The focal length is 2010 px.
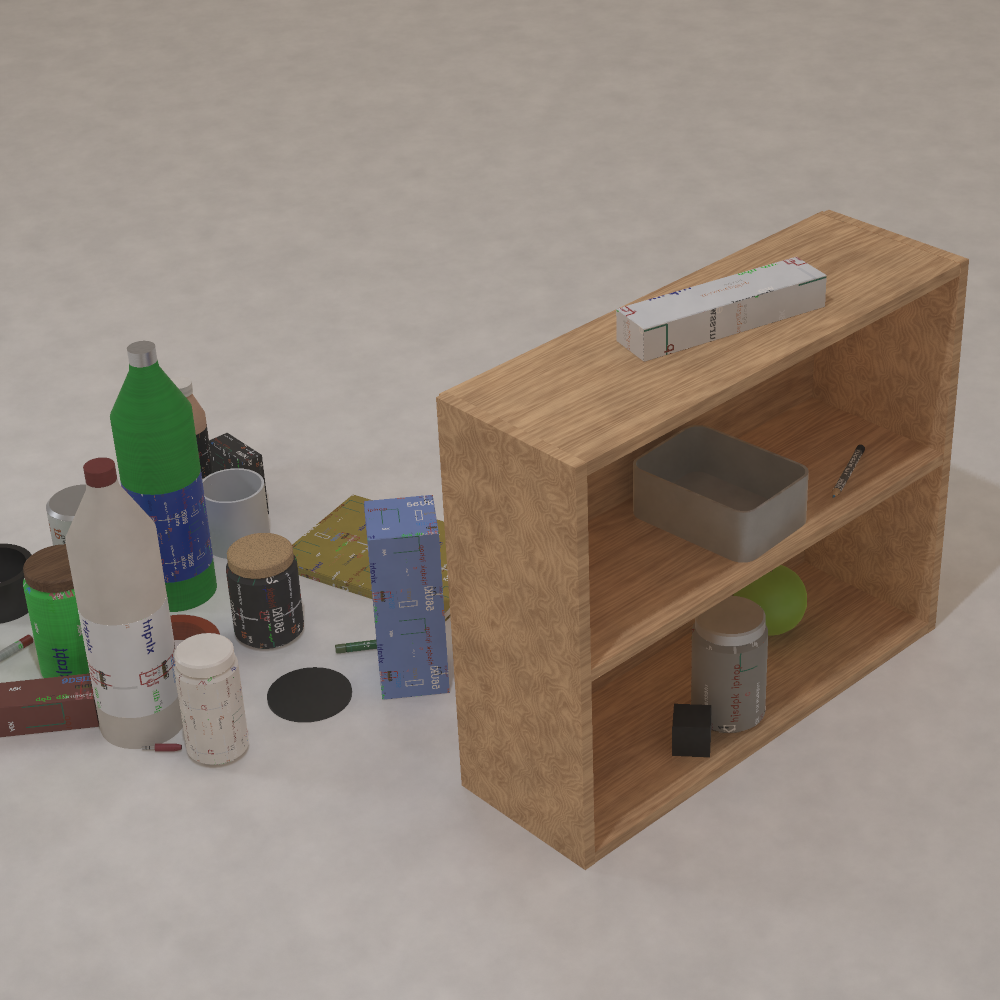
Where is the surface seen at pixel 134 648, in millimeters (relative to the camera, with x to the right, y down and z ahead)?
(-360, 146, 1979)

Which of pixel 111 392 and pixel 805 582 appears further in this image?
pixel 111 392

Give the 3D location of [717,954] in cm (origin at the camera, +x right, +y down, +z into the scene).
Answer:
(19.1, 40.0, 176.9)

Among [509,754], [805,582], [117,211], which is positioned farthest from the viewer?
[117,211]

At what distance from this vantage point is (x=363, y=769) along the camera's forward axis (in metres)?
2.002

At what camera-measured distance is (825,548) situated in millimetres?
2223

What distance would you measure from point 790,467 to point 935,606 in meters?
0.317

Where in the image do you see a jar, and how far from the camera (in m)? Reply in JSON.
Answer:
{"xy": [730, 663], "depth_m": 1.953}

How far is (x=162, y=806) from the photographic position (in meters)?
1.967

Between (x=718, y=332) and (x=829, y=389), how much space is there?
34.9cm

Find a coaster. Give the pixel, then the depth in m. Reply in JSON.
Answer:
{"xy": [309, 694], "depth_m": 2.103}

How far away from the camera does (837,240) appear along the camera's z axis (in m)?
1.978

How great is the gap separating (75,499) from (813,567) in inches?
32.64

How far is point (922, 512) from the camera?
2.091 m

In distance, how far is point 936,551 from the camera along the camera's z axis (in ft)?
6.893

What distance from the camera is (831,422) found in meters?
2.098

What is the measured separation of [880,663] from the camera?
210.9cm

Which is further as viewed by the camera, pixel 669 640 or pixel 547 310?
pixel 547 310

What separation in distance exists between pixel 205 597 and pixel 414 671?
308 mm
